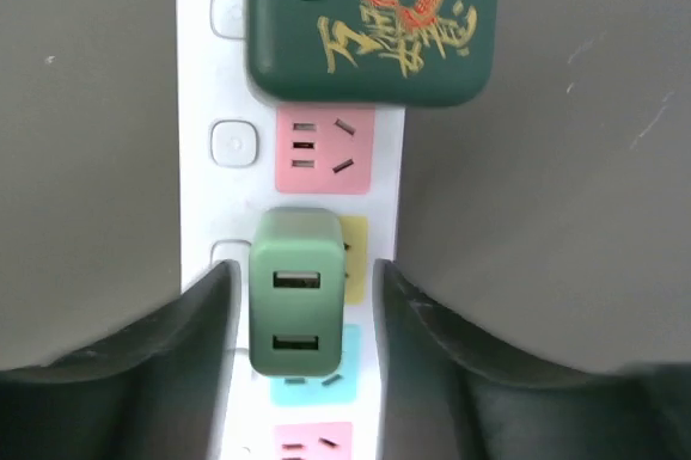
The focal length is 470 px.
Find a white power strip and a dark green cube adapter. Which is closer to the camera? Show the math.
White power strip: at (228, 141), depth ≈ 15.6 cm
Dark green cube adapter: at (298, 247), depth ≈ 11.9 cm
Depths: 11.9 < 15.6
Closer: dark green cube adapter
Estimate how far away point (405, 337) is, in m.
0.114
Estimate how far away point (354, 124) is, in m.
0.159
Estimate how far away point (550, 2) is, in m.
0.190
